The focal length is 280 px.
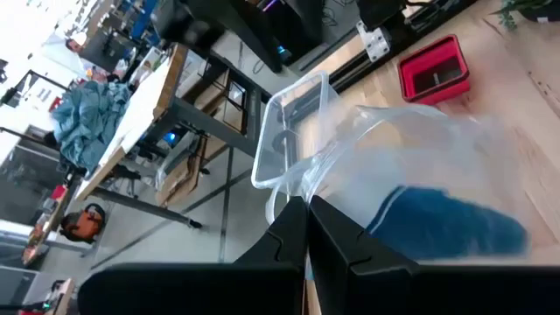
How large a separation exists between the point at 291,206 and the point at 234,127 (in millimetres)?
1848

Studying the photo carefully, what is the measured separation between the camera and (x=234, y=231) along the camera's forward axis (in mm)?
2333

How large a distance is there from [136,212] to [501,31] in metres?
4.735

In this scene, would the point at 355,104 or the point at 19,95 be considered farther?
the point at 19,95

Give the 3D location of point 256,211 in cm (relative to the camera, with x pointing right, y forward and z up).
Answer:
(-19.8, 223.3, -40.3)

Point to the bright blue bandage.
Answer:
[446,222]

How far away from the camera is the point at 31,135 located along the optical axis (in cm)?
433.1

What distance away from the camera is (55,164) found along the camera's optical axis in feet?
15.856

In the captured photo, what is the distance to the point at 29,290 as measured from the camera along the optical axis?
15.018 feet

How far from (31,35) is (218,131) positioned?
4.406m

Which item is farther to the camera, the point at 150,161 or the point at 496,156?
the point at 150,161

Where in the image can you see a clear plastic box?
(293,131)

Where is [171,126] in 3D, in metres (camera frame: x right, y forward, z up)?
(-0.996, 2.540, 0.302)

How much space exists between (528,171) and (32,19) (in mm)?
5735

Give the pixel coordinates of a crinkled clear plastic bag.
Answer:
[420,157]

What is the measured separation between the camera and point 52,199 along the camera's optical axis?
4.811 meters

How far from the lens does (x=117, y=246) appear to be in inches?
167.14

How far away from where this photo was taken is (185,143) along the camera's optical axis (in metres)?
2.511

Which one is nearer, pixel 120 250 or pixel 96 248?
pixel 120 250

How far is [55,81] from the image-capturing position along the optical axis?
4333 mm
